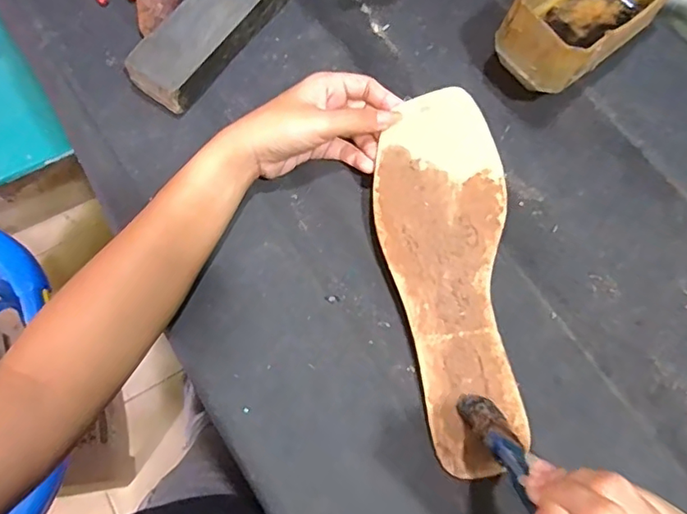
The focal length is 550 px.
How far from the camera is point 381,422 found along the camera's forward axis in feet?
1.221

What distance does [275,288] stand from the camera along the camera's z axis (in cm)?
39.1

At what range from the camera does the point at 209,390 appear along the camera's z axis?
368 mm

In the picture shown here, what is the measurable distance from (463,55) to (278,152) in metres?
0.214

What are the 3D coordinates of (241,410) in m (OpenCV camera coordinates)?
(-0.067, 0.099, 0.367)

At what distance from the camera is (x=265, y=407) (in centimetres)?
37.0

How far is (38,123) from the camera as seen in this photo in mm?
670

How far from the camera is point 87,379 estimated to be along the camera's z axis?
321 millimetres

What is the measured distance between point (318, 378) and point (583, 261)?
22.6cm

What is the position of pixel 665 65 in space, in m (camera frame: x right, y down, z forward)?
(0.261, -0.157, 0.450)

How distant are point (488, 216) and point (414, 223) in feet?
0.163

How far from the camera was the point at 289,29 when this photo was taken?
44.0 centimetres

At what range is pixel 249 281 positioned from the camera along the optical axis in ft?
1.281

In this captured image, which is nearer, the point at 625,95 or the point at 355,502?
the point at 355,502

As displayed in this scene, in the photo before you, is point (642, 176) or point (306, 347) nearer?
point (306, 347)

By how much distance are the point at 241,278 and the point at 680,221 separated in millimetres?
326

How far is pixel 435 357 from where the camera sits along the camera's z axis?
0.371 m

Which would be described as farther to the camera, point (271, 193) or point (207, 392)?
point (271, 193)

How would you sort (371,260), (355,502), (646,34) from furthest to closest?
(646,34) > (371,260) > (355,502)

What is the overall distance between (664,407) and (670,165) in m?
0.175

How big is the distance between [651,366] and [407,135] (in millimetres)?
241

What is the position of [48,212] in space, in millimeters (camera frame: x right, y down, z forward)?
(-592, -89, 1067)

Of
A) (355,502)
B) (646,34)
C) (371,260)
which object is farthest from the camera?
(646,34)
